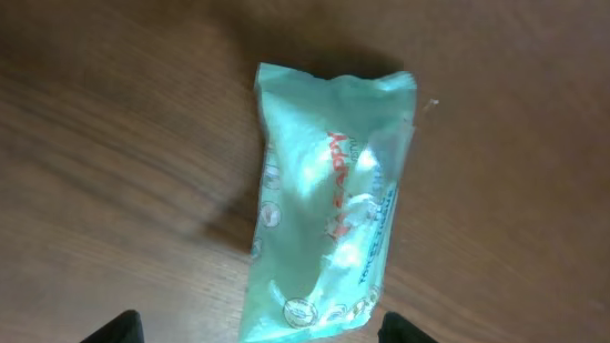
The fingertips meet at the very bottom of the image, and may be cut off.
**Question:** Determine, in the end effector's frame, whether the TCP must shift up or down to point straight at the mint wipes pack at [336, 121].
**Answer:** up

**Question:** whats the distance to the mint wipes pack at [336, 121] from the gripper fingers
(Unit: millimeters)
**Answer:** 79

